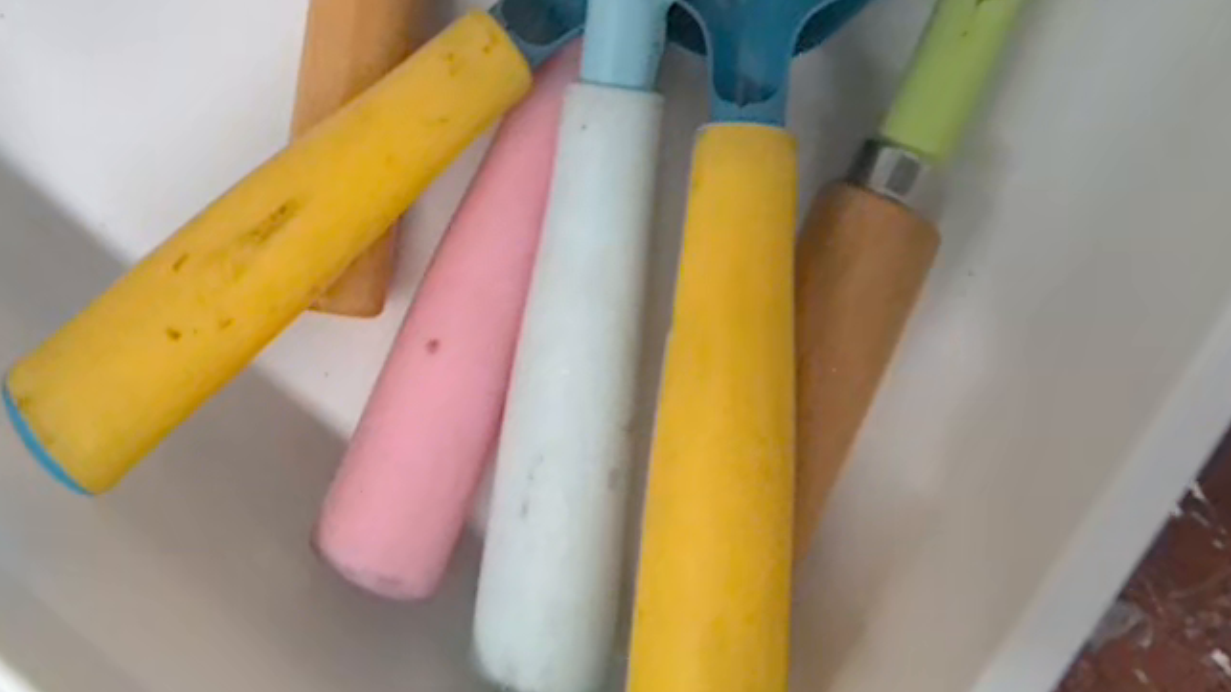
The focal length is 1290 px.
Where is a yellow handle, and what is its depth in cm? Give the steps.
Pixel: (125, 372)
Opposite edges: (35, 449), (517, 46)
Size in pixels = √((517 − 35)² + (449 − 46)²) = 628 px
Physical size ≈ 10.0 cm
Distance = focal length × physical size / size in pixels = 1290 × 10.0 / 628 = 20.5 cm
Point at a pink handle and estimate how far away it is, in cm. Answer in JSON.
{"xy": [432, 420], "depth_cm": 22.8}
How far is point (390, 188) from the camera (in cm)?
21.9
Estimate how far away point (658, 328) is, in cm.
23.1
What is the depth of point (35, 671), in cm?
18.7
